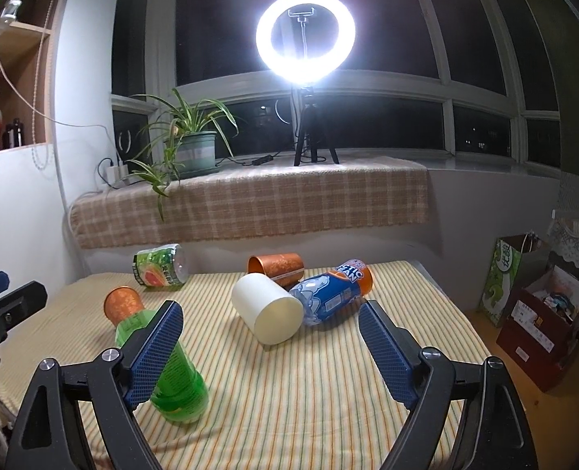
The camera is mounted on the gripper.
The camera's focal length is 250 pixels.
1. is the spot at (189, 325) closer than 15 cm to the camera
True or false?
false
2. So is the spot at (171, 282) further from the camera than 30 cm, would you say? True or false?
true
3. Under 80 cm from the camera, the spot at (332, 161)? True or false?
true
